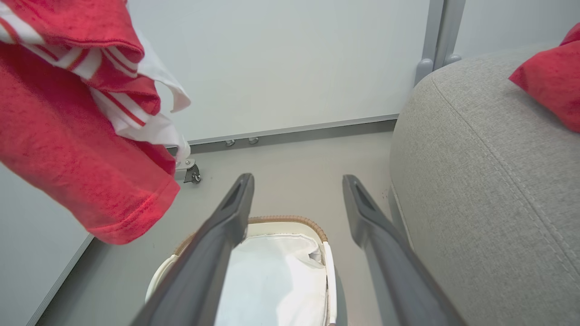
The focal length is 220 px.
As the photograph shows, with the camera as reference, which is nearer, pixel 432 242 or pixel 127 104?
pixel 127 104

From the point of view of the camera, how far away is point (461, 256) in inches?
8.44

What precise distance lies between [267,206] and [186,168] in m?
0.32

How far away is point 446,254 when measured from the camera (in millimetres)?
242

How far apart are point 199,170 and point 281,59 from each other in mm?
492

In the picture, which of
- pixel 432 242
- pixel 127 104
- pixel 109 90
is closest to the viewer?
pixel 109 90

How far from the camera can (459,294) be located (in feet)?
0.72

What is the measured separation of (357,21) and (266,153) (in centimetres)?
48.0

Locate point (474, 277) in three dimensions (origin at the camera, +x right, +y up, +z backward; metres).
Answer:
(0.168, -0.105, -0.196)

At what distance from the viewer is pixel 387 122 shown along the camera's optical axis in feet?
2.52

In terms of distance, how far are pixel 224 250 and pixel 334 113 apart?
67.1 cm

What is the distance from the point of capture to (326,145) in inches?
29.87

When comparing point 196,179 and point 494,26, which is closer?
point 494,26

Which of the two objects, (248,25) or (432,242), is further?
(248,25)

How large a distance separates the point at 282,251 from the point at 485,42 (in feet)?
2.25

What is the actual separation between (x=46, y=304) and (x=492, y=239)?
0.84 metres

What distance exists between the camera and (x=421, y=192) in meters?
0.30

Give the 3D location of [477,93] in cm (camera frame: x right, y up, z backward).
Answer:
(22.4, 8.4, -25.9)

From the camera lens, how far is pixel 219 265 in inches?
2.72

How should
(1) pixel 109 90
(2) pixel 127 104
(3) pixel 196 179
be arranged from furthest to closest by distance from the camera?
1. (3) pixel 196 179
2. (2) pixel 127 104
3. (1) pixel 109 90

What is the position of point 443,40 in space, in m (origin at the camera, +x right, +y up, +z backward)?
(0.375, 0.301, -0.530)

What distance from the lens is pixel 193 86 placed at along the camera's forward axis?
0.67 metres

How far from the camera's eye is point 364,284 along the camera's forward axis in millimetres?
440
